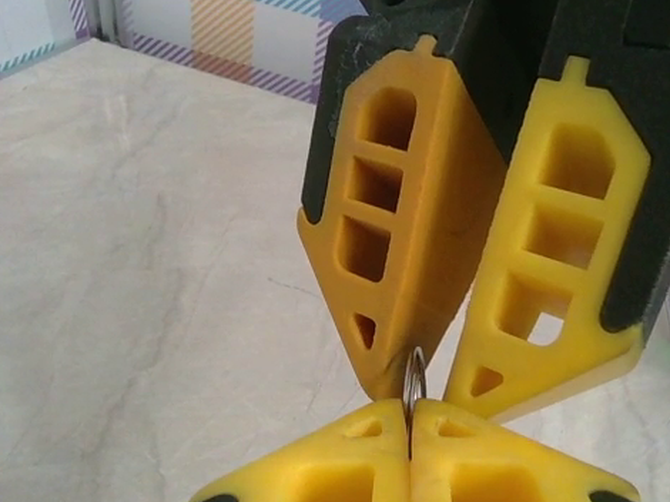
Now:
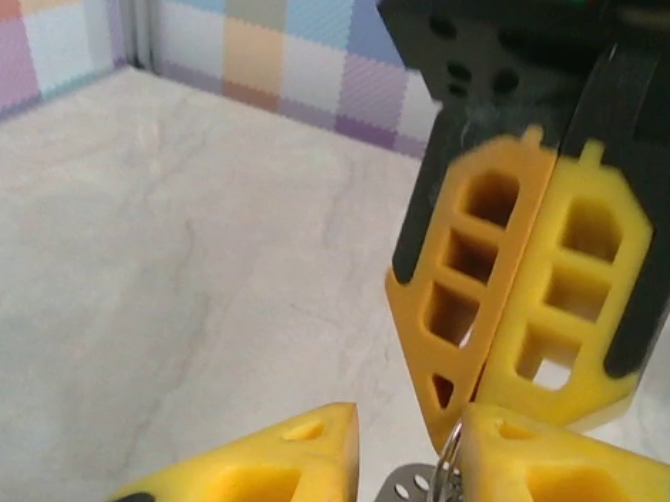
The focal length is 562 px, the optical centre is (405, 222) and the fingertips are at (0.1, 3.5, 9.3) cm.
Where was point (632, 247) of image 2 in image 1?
[627, 178]
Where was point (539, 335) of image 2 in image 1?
[529, 288]
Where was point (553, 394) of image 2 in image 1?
[543, 350]
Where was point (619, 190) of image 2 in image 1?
[609, 113]
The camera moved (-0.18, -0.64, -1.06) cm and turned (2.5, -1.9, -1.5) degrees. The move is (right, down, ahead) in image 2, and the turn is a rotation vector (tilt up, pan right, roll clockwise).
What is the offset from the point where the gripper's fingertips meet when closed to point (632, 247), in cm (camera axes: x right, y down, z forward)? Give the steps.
In image 1: (627, 178)
Lens distortion: small
Corrected for the turn = (627, 178) rotated by (-2.5, 1.9, 1.5) degrees = (649, 208)
Shift in y = 208 - 247 = -39 px
Pixels from centre = 208 - 222 = -14 px
Depth = (focal length * move down - pixels from centre * move ahead) / shift = (562 * (-0.64) - (-14) * (-1.06)) / (-39) = (-359.68 - 14.84) / (-39) = -374.52 / (-39) = 9.6 cm
Right of the camera = (x - centre x) * depth / focal length = (632 - 405) * 9.6 / 562 = 3.9 cm
Down from the camera = (y - centre y) * depth / focal length = (247 - 222) * 9.6 / 562 = 0.4 cm
From the fingertips = (right, down, depth) - fingertips = (3.9, 0.4, 9.6) - (0.1, 3.5, 9.3) = (3.8, -3.1, 0.3) cm
Would closing now pinch that exact spot? no
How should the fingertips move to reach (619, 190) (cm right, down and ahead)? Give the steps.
In image 1: (609, 113)
Lens distortion: small
Corrected for the turn = (609, 113) rotated by (-2.5, 1.9, 1.5) degrees = (631, 143)
Shift in y = 143 - 190 = -47 px
Pixels from centre = 143 - 222 = -79 px
Depth = (focal length * move down - pixels from centre * move ahead) / shift = (562 * (-0.64) - (-79) * (-1.06)) / (-47) = (-359.68 - 83.74) / (-47) = -443.42 / (-47) = 9.4 cm
Right of the camera = (x - centre x) * depth / focal length = (619 - 405) * 9.4 / 562 = 3.6 cm
Down from the camera = (y - centre y) * depth / focal length = (190 - 222) * 9.4 / 562 = -0.5 cm
From the fingertips = (right, down, depth) - fingertips = (3.6, -0.5, 9.4) - (0.1, 3.5, 9.3) = (3.5, -4.0, 0.1) cm
Would closing now pinch that exact spot? no
